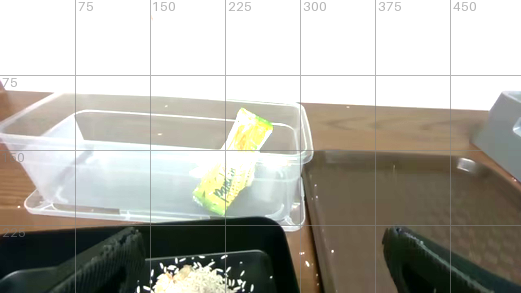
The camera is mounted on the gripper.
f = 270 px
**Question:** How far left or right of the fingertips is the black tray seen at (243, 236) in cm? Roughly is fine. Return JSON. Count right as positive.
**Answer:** {"right_cm": -2}

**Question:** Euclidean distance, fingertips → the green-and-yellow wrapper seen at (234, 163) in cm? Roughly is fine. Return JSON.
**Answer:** {"answer_cm": 17}

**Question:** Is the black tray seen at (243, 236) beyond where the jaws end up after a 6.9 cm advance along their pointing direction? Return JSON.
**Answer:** {"answer": true}

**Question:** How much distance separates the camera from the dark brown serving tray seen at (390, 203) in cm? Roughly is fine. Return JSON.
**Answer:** {"answer_cm": 35}

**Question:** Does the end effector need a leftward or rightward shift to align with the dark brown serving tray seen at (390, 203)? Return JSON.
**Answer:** {"answer": "right"}

